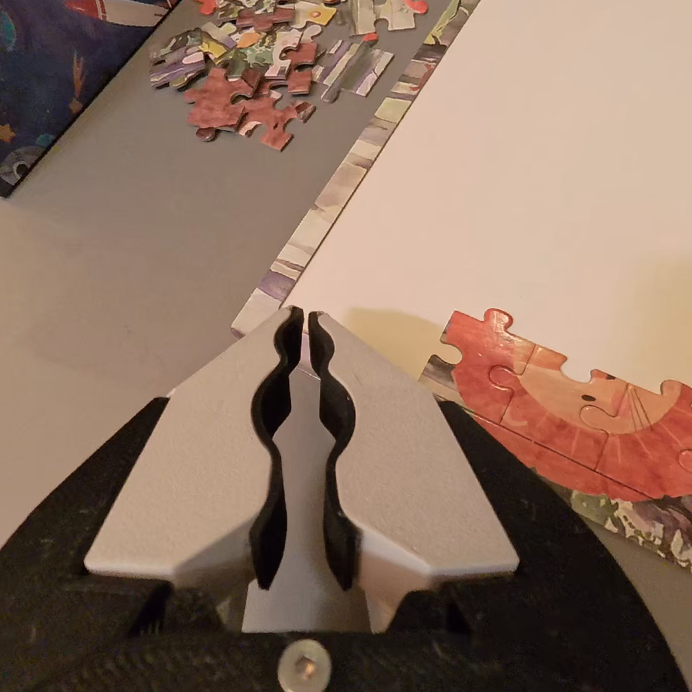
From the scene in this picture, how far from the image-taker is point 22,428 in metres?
0.168

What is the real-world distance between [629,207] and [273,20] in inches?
7.97

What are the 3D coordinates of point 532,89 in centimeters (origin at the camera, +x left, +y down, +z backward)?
(-8.4, -11.7, -22.0)

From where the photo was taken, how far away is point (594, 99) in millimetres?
215

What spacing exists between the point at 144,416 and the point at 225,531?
0.113 ft

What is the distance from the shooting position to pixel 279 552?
0.129 metres

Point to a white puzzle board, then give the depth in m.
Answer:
(619, 150), 0.203 m

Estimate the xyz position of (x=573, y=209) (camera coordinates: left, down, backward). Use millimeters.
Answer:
(-90, -54, -193)

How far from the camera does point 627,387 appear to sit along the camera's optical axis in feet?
0.534

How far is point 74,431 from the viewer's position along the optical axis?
0.167 metres

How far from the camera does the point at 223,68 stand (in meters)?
0.239

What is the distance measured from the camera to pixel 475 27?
240 millimetres

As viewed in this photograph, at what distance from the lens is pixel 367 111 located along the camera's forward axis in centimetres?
22.4

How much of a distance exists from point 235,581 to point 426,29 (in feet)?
0.893
